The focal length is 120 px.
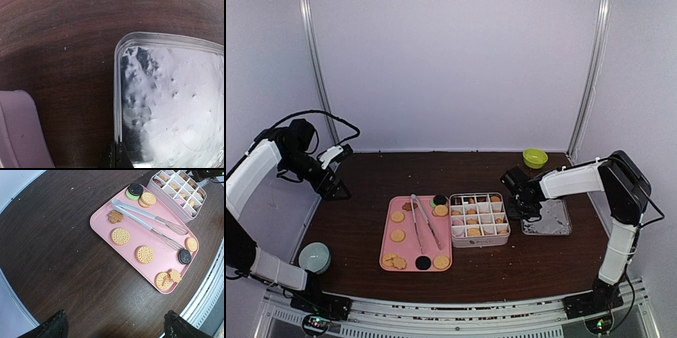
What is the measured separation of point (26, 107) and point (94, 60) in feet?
0.235

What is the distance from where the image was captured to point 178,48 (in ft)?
0.349

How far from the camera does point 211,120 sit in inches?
4.07

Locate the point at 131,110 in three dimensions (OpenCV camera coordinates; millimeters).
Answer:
(15, 23, 98)

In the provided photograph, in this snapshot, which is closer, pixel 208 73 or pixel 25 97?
pixel 25 97

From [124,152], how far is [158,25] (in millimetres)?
121

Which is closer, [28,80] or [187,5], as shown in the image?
[28,80]

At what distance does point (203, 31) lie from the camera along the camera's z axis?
114 mm

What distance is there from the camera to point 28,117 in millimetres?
77

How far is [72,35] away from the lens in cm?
10.1

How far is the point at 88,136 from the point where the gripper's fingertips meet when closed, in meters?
0.025

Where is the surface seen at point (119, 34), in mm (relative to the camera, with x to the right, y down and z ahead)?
(5, -45, 104)

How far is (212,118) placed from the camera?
0.340 feet

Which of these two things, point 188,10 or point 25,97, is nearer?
point 25,97

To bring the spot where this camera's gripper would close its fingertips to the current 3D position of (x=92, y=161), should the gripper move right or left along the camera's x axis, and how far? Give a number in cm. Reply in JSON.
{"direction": "left", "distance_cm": 2.2}

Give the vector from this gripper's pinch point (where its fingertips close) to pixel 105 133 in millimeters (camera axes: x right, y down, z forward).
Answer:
(-9, -11, 5)

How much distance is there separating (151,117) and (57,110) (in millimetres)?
83

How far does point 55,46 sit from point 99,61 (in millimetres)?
45

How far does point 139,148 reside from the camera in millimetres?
96

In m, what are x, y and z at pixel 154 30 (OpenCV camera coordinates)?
(0.041, -0.054, 0.108)

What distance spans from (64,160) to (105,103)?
0.071 metres

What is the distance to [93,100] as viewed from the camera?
3.87 inches

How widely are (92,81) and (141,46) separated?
0.175 ft

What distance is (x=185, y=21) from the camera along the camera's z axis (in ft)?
0.369

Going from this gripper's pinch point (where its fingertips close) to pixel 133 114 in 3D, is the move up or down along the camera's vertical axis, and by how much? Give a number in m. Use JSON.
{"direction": "up", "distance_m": 0.028}
